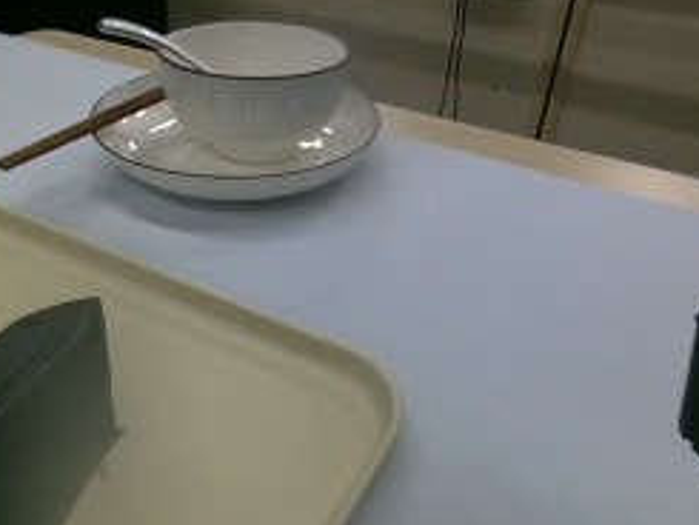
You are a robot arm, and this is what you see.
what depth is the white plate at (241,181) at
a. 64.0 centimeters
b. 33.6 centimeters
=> b. 33.6 centimeters
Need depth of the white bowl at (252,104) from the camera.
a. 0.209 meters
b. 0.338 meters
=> b. 0.338 meters
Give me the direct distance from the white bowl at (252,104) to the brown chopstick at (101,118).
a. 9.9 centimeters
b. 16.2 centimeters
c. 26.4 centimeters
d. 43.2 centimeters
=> a. 9.9 centimeters
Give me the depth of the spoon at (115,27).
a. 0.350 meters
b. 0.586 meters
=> a. 0.350 meters
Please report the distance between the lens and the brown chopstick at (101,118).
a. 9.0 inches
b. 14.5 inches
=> b. 14.5 inches
